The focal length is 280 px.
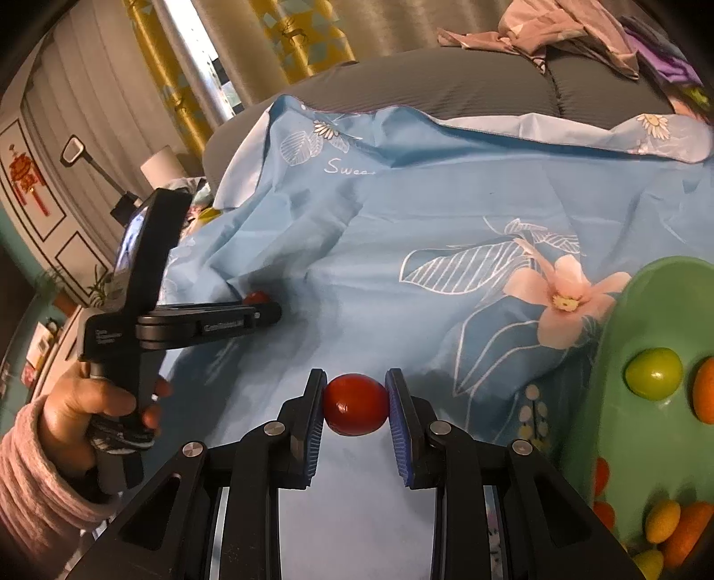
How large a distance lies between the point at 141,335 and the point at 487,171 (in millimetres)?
405

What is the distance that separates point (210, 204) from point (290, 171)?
13.92 inches

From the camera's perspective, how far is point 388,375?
117mm

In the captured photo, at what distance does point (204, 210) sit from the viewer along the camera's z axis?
62.7 cm

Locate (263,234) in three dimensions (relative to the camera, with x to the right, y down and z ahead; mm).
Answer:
(-136, -106, 382)

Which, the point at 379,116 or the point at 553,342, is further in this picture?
the point at 379,116

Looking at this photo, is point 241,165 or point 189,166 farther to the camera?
point 189,166

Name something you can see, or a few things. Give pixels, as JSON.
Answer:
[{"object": "green fruit", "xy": [653, 372]}, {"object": "green bowl", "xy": [612, 338]}]

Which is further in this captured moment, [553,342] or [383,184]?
[383,184]

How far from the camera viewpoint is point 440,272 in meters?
0.190

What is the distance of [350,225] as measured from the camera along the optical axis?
0.303 metres

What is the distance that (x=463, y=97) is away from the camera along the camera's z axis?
0.310 meters

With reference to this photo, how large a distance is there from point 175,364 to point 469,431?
25.1 centimetres

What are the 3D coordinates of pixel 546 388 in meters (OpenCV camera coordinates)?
(0.094, 0.041, 0.107)

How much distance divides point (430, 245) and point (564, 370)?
0.158 metres

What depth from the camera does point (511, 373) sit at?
0.120 metres

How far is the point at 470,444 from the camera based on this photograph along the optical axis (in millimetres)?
67

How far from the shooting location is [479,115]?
12.46 inches
